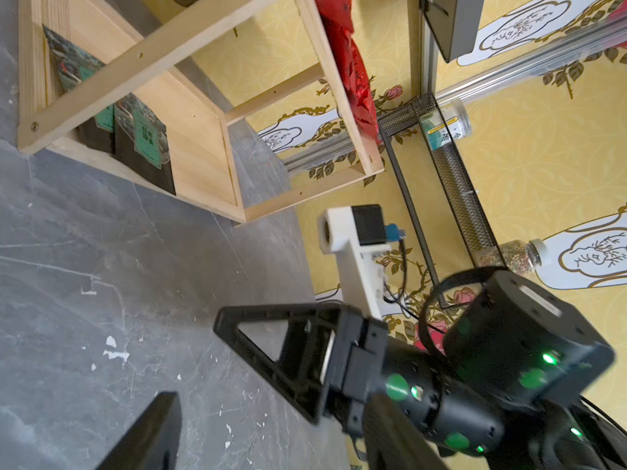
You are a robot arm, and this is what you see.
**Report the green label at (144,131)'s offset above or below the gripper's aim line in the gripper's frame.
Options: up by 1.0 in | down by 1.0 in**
up by 1.0 in

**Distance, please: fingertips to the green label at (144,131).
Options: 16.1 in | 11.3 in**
11.3 in

